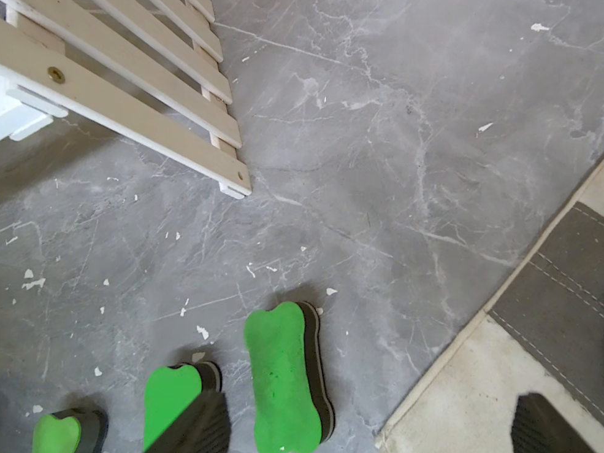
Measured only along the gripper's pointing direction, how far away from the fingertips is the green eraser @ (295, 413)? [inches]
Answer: 3.1 in
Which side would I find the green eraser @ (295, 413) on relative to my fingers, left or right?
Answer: left
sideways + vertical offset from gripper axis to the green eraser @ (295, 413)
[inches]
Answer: left 1.4 in, then down 4.3 in
